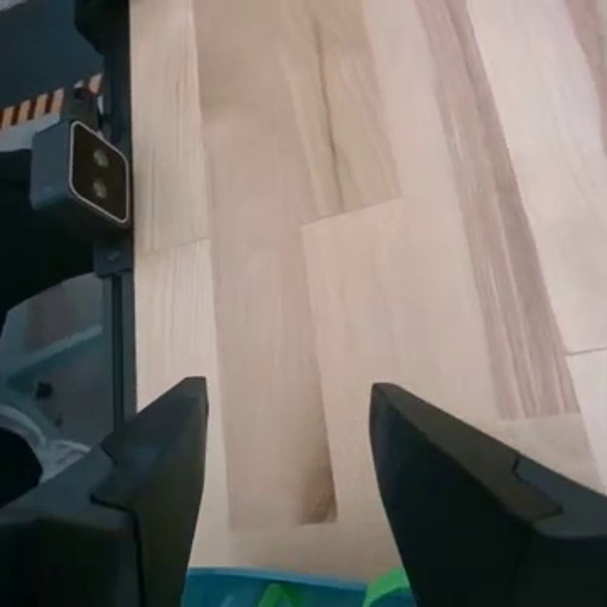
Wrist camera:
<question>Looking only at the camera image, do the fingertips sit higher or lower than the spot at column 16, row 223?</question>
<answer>lower</answer>
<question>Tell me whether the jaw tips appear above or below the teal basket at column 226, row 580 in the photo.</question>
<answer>above</answer>
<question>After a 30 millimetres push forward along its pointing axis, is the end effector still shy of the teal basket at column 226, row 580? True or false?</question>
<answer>true</answer>
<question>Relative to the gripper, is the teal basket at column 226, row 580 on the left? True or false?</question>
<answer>true</answer>
